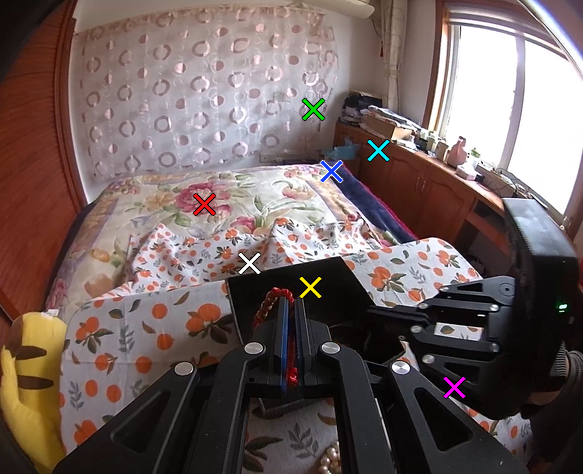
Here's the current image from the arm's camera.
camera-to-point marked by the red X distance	92.7 centimeters
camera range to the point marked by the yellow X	24.5 centimeters
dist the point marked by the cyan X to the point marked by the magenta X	182.8 centimeters
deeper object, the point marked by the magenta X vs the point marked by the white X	the point marked by the white X
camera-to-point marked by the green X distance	177.2 centimeters
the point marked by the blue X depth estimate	130.8 centimeters
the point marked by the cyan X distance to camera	157.6 centimeters
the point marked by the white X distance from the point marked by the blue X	89.6 centimeters
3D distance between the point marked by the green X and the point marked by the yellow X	202.4 centimeters
